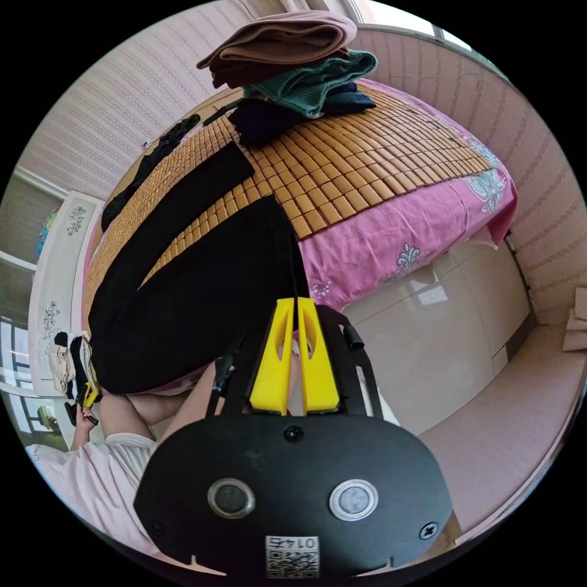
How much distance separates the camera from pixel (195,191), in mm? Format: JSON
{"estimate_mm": 336}
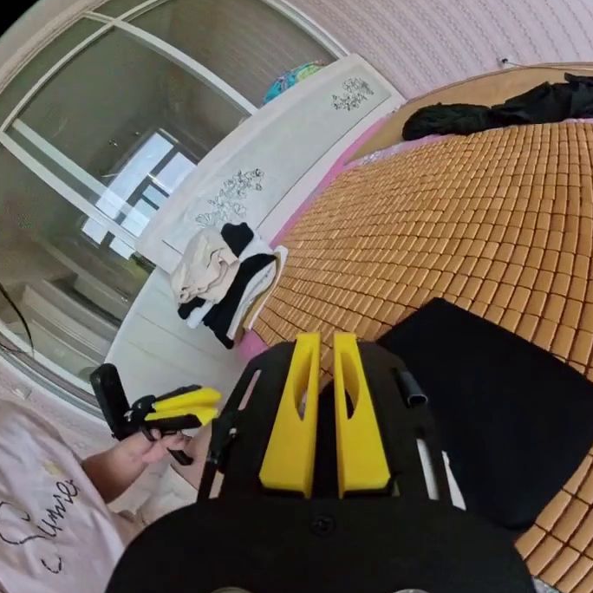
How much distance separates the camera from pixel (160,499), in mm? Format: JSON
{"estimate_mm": 289}
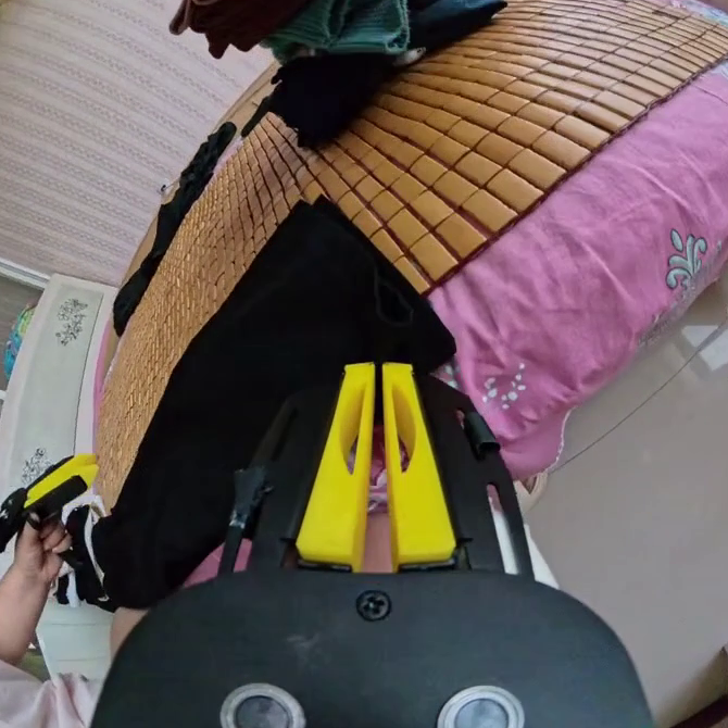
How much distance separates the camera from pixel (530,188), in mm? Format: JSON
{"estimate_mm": 157}
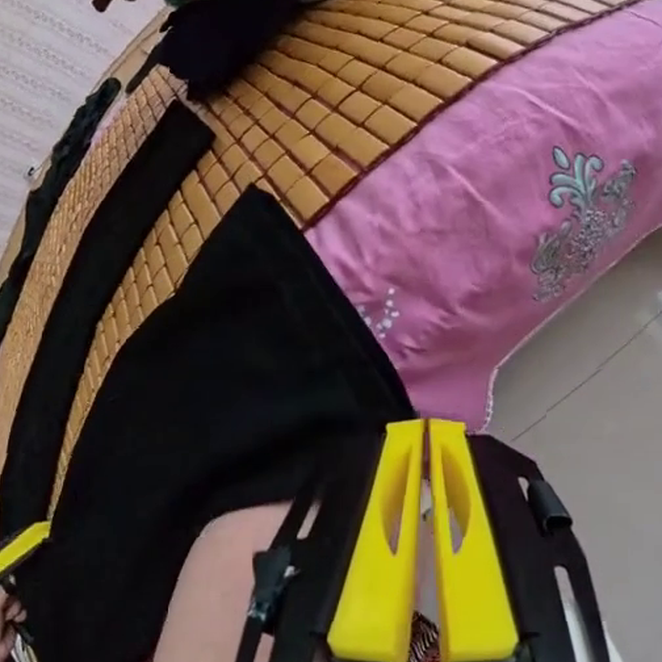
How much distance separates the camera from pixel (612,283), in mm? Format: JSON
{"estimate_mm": 543}
